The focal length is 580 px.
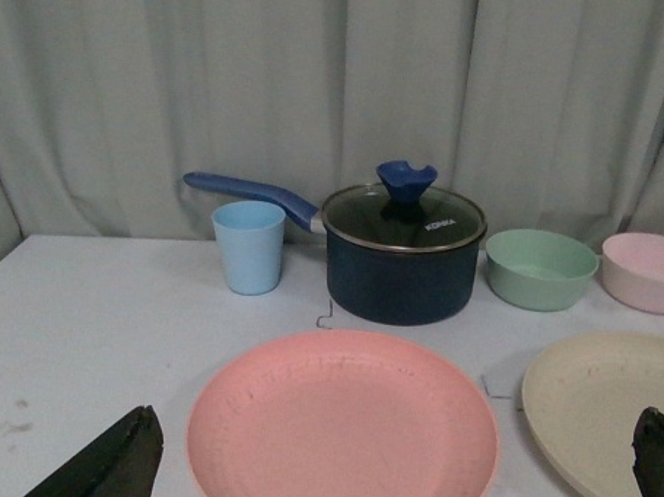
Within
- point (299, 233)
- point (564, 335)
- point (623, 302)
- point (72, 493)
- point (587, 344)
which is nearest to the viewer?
point (72, 493)

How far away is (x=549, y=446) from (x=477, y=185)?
1.116 ft

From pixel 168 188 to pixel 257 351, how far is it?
284mm

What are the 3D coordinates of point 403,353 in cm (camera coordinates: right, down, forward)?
(6.2, 9.2, 50.2)

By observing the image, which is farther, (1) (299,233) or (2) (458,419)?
(1) (299,233)

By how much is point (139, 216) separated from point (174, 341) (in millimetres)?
224

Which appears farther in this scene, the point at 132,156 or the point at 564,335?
the point at 132,156

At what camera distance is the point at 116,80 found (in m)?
0.615

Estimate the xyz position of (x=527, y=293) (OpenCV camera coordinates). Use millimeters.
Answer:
(203, 47, 603)

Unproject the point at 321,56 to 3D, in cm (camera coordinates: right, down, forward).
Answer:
(-1.0, -19.3, 60.2)

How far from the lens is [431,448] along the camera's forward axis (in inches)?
16.80

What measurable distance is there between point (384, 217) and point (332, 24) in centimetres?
19.8

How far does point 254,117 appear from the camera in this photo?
0.634 m

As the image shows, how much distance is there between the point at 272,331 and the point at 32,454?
23.3 centimetres

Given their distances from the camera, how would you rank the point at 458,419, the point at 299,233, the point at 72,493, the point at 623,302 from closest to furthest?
1. the point at 72,493
2. the point at 458,419
3. the point at 623,302
4. the point at 299,233

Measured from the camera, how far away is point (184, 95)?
634mm

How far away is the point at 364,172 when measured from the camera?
663 millimetres

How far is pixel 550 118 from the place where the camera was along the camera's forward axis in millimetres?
623

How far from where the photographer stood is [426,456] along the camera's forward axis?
420 millimetres

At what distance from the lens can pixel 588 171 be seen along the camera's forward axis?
0.671 m

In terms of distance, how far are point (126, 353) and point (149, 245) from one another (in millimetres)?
218

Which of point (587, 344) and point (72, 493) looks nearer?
point (72, 493)

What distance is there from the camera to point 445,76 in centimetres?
60.7
